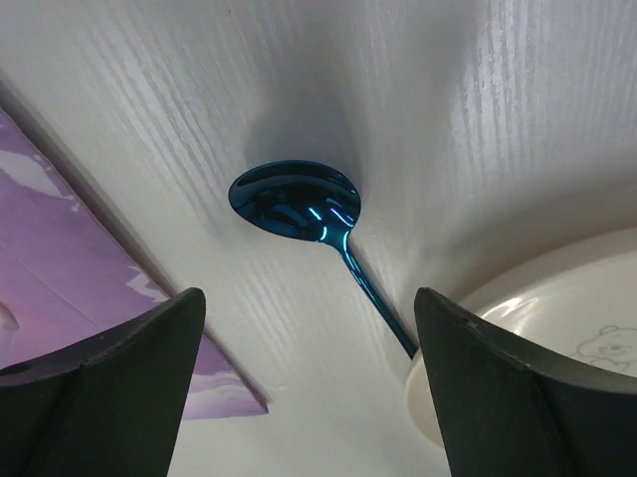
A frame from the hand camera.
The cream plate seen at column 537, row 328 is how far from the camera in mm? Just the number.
178

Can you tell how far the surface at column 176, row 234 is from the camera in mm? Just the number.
161

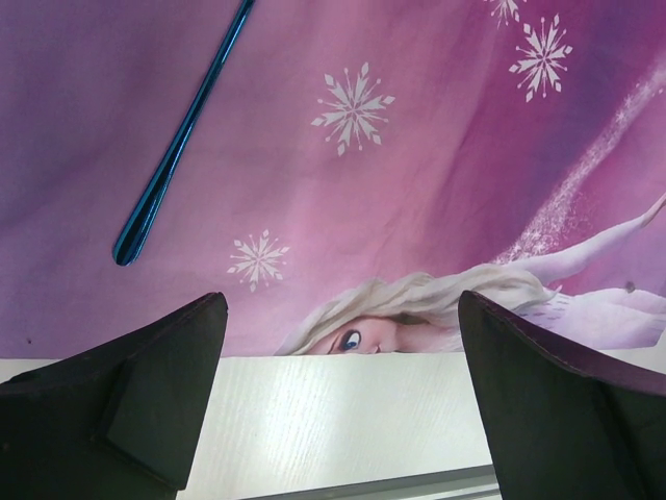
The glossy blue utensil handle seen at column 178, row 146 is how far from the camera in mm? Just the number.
188

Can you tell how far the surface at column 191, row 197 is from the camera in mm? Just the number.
200

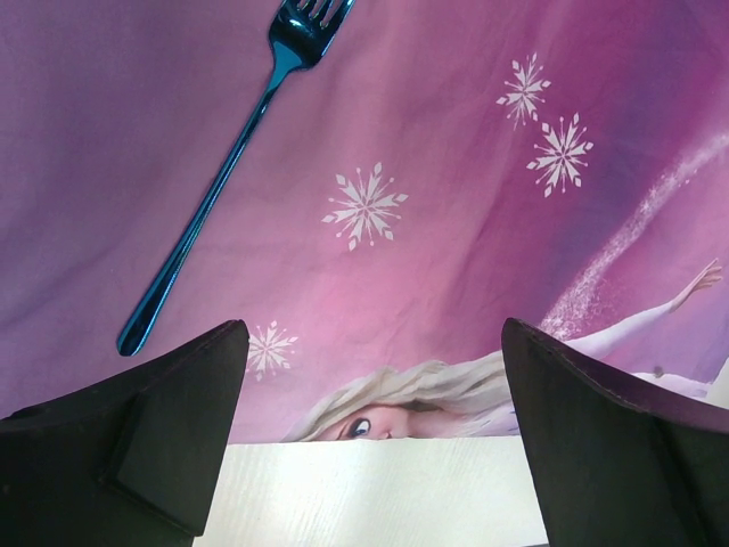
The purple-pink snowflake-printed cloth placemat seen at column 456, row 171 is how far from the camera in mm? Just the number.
226

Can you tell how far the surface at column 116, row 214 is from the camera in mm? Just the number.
189

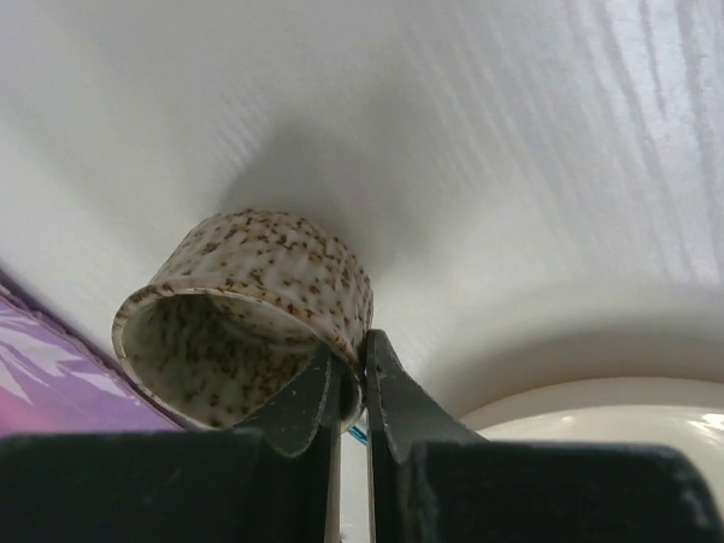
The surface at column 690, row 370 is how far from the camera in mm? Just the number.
162

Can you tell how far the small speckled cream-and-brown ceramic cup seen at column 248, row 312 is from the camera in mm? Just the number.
162

